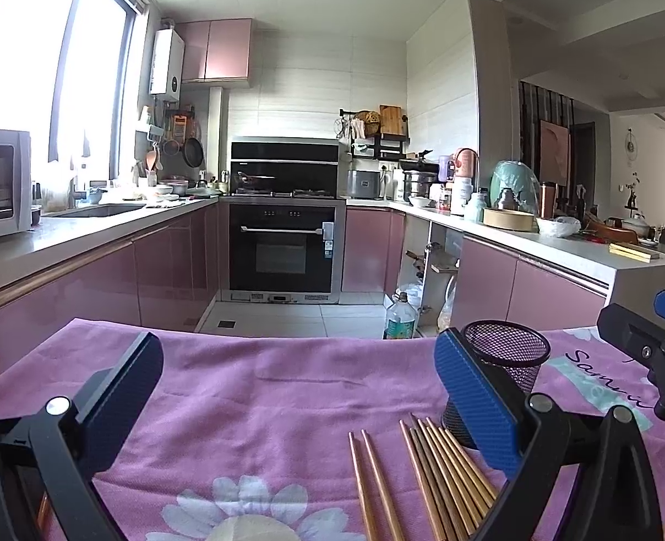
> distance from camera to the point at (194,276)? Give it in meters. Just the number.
1.713
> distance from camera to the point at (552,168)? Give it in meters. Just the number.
3.011
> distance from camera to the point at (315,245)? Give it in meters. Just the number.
2.385
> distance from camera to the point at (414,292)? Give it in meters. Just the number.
1.995
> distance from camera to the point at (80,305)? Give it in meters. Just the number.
0.609
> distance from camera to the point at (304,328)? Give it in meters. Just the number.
2.120
